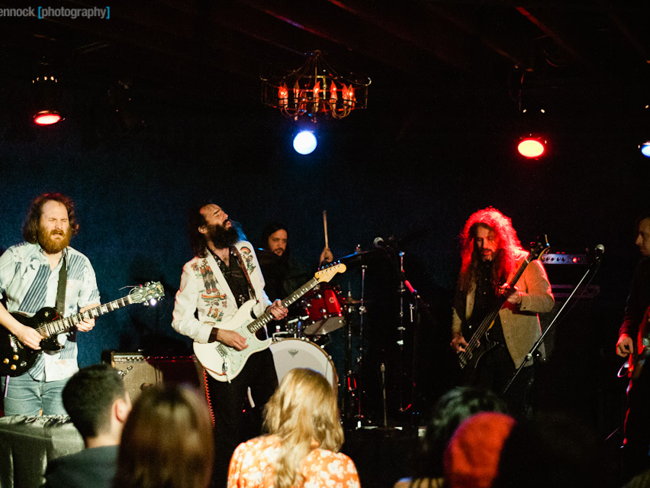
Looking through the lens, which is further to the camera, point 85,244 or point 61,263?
point 85,244

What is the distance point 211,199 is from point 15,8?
10.0 ft

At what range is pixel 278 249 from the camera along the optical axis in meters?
7.45

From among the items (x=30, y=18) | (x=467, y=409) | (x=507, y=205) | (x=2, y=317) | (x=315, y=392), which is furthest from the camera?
(x=507, y=205)

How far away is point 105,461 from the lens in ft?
7.00

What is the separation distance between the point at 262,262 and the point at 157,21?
9.54 ft

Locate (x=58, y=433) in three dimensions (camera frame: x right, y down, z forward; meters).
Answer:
(-1.28, 0.91, 3.22)

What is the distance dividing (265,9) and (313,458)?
351 centimetres

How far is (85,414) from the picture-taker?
2262 millimetres

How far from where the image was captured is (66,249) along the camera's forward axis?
15.8 feet

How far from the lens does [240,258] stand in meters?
5.72

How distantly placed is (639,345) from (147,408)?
3905 millimetres

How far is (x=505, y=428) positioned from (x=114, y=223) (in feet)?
18.7

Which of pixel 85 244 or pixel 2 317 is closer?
pixel 2 317

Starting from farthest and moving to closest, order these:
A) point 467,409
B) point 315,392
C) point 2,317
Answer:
1. point 2,317
2. point 315,392
3. point 467,409

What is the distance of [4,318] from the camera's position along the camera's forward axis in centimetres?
442

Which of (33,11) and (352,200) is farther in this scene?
(352,200)

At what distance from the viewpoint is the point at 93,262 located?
6.55 meters

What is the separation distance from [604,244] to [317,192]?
326cm

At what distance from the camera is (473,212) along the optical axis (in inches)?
304

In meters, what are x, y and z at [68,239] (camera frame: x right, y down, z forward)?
(-1.84, -0.03, 4.79)

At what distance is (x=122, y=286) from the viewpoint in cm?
676

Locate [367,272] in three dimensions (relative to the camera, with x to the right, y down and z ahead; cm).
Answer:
(50, 33, 793)
